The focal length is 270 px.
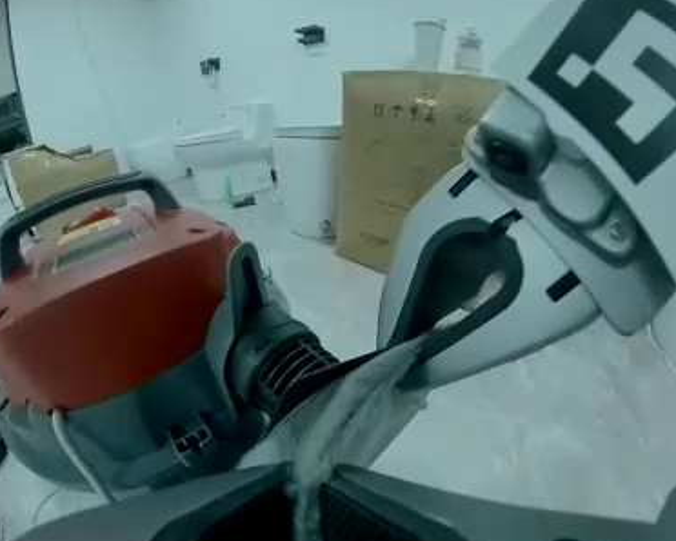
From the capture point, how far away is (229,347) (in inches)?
5.32

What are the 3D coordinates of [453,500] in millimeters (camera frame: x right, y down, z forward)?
(35, 62, 58)

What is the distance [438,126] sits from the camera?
704mm

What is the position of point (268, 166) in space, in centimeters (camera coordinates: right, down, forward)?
(-49.8, -78.9, 200.6)

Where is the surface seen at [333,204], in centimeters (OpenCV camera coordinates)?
(-1.6, -27.7, 116.6)

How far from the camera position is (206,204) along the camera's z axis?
1.708 m

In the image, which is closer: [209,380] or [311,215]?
[209,380]

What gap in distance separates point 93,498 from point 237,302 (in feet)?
1.786

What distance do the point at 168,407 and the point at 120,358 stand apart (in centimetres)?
4.4

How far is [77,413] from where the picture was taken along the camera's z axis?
93 millimetres

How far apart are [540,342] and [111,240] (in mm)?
239

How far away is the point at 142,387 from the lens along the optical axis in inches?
4.53

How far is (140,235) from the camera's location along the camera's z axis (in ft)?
0.498

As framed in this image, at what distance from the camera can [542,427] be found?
0.491m

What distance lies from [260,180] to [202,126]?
1229mm

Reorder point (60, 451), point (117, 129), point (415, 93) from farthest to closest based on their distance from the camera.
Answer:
point (117, 129), point (415, 93), point (60, 451)

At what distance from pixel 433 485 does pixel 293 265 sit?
2.695 ft

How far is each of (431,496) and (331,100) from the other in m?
2.059

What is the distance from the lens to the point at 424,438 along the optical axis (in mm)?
474

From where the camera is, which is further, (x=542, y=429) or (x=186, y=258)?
(x=542, y=429)

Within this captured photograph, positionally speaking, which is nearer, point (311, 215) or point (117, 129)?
point (311, 215)

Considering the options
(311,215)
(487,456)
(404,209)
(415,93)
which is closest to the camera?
(487,456)

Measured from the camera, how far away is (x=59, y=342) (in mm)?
86
